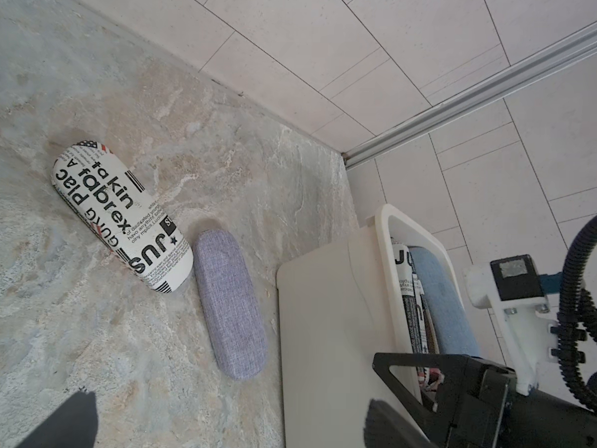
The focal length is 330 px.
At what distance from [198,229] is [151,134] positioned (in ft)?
0.395

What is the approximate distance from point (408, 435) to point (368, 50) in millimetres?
563

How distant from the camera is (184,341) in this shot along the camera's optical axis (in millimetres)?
333

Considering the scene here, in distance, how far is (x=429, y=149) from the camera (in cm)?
76.4

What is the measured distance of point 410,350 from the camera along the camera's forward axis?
1.166 feet

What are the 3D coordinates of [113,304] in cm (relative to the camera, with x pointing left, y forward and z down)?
(17.0, 28.0, 6.9)

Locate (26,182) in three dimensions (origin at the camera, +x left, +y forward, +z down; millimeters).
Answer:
(233, 245, -33)

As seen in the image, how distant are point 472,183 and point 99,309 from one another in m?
0.683

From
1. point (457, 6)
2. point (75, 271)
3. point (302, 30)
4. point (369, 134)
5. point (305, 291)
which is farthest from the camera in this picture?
point (369, 134)

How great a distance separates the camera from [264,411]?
0.396 m

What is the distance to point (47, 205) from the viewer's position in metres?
0.254

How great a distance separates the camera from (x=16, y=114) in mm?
251

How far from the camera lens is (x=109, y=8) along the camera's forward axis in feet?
1.201

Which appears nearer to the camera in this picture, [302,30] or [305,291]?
[305,291]

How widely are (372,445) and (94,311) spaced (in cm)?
26.1

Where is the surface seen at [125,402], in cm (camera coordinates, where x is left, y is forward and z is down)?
(15.0, 26.8, 14.5)

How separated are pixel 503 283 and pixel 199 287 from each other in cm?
28.4

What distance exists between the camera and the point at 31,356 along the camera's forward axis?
220mm

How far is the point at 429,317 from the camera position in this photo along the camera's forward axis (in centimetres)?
44.0

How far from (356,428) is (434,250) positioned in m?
0.243

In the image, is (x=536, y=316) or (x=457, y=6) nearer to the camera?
(x=536, y=316)

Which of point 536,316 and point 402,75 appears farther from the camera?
point 402,75

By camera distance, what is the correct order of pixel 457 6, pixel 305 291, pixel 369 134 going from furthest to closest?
1. pixel 369 134
2. pixel 457 6
3. pixel 305 291
